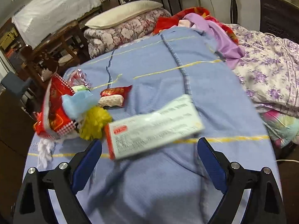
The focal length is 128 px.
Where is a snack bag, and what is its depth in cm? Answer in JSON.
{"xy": [54, 112], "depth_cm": 13.1}
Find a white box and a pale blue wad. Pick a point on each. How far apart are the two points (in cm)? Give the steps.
White box: pixel (154, 127), depth ≈ 14.0 cm
Pale blue wad: pixel (77, 102), depth ≈ 13.2 cm
Gap in the image plane ≈ 9.4 cm
Depth gap = 14.0 - 13.2 = 0.8 cm
Straight-line distance = √(gap in the image plane² + depth gap²) = √(9.4² + 0.8²) = 9.4 cm
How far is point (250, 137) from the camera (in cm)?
11.3
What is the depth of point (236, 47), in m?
0.372
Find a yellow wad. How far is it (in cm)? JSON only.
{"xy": [95, 122], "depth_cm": 15.8}
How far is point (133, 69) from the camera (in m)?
0.267
